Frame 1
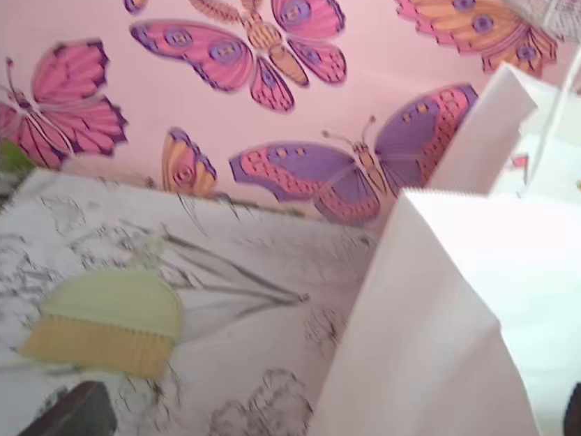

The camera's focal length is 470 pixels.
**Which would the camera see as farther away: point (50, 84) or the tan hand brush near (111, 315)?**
point (50, 84)

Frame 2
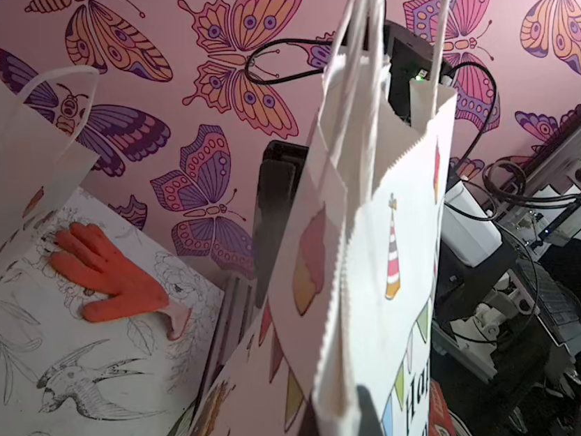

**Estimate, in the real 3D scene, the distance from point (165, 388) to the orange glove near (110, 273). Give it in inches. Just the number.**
6.5

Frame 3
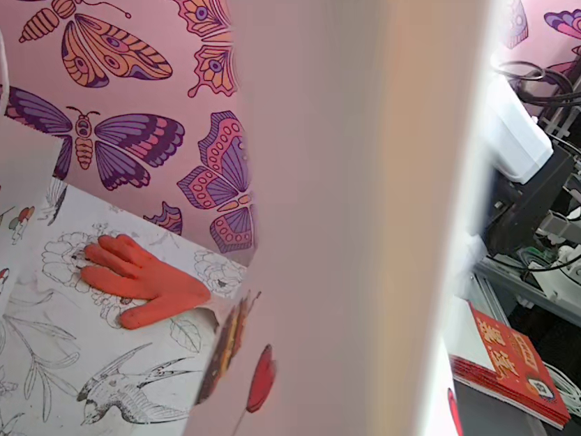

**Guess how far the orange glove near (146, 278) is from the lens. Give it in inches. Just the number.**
27.1

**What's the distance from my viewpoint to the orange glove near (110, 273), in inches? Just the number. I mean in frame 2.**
27.9

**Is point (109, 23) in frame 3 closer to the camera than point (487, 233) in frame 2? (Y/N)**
N

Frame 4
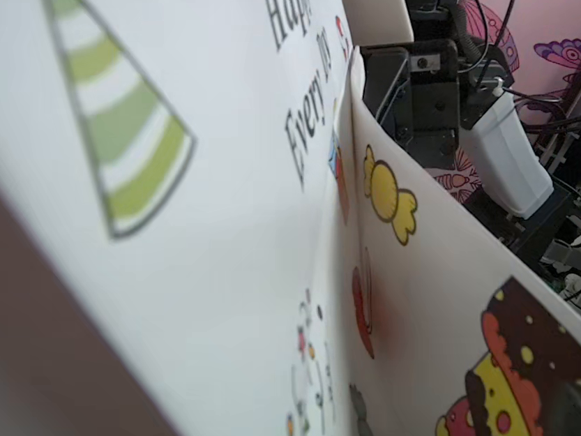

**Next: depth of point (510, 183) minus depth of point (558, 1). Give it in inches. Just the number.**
-7.0

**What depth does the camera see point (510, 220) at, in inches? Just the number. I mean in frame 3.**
18.6

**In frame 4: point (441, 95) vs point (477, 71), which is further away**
point (477, 71)

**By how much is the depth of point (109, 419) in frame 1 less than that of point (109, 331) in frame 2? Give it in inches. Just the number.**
22.0

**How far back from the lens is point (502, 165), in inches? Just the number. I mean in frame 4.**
17.0

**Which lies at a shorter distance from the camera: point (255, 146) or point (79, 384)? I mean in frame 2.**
point (79, 384)

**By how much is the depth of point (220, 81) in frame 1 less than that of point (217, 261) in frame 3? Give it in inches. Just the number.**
9.2

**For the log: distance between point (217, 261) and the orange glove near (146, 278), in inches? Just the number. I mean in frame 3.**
5.3

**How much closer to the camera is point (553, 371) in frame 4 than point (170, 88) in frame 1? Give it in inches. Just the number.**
18.8

